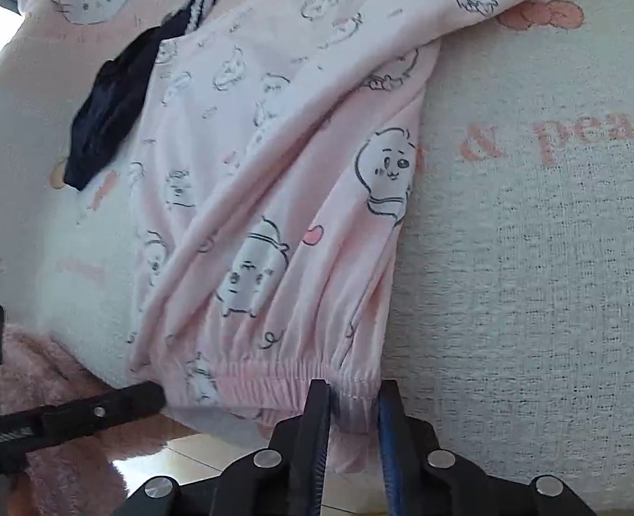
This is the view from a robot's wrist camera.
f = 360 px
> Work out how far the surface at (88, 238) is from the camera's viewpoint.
32.1 centimetres
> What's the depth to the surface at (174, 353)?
18.2 centimetres
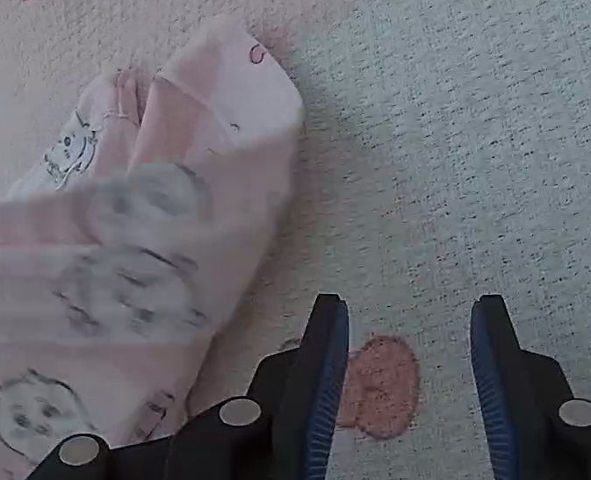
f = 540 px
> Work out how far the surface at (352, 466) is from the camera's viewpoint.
14.7 centimetres
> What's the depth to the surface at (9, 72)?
29.2 centimetres
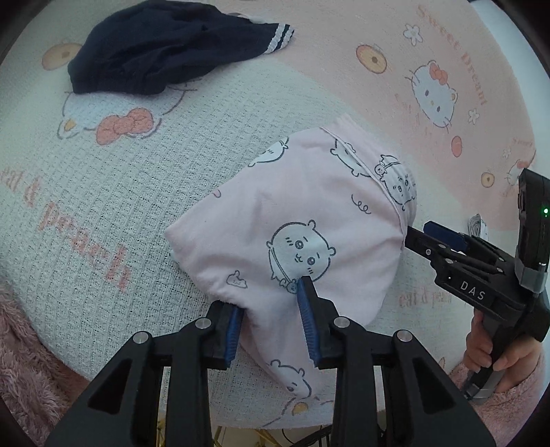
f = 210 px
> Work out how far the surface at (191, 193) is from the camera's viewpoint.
12.2 centimetres
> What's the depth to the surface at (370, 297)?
12.7 centimetres
